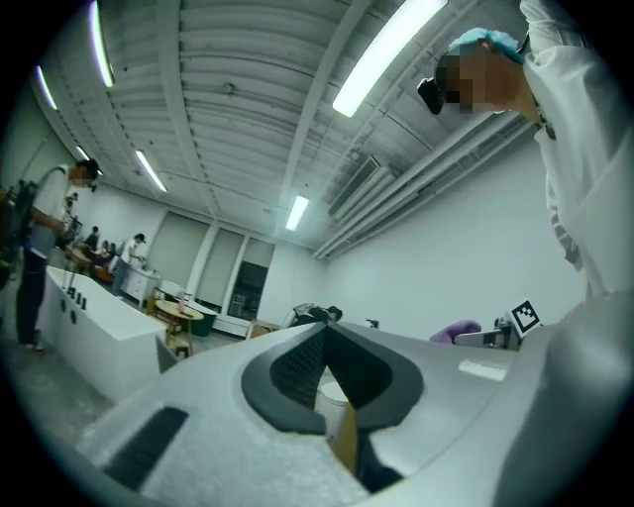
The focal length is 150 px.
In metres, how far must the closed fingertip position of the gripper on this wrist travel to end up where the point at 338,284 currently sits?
3.302

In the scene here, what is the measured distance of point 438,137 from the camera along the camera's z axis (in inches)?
45.97

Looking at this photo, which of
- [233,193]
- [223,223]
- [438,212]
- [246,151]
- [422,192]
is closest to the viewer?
[438,212]

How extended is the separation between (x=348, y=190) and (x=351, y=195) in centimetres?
8.9

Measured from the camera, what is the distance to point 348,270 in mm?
3069

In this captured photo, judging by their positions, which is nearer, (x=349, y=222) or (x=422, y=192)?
(x=422, y=192)

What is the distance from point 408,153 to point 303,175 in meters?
1.492

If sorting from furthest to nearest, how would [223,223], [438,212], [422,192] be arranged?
[223,223] → [422,192] → [438,212]

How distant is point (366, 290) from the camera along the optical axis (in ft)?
7.616

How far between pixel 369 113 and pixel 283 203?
73.16 inches

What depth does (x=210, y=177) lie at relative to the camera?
7.562 feet

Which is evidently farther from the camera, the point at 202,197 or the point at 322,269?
the point at 322,269

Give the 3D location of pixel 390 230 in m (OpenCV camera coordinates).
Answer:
(1.052, -0.279, 2.196)

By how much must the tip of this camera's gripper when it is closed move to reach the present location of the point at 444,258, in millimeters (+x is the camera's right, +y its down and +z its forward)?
(1206, 55, 1145)

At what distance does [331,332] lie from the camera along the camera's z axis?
0.315 feet

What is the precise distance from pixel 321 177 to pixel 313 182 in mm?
170

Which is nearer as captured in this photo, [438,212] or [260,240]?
[438,212]

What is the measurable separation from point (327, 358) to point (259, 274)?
406.0cm

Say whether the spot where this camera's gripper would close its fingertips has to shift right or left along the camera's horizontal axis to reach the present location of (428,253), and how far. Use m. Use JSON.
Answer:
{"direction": "right", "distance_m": 1.159}

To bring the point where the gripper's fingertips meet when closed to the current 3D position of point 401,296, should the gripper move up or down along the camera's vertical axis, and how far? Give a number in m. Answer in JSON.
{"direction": "down", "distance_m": 0.529}

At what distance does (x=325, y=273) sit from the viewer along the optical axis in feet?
14.081

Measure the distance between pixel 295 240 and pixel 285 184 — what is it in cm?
205.8

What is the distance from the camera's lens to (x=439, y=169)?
1.165 m

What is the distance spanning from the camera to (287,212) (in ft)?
8.910

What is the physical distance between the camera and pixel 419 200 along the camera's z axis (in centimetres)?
165.9

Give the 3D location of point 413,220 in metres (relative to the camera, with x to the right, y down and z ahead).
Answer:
(1.207, -0.372, 1.801)

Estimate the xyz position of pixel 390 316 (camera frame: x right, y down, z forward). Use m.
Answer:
(0.843, 0.851, 1.672)
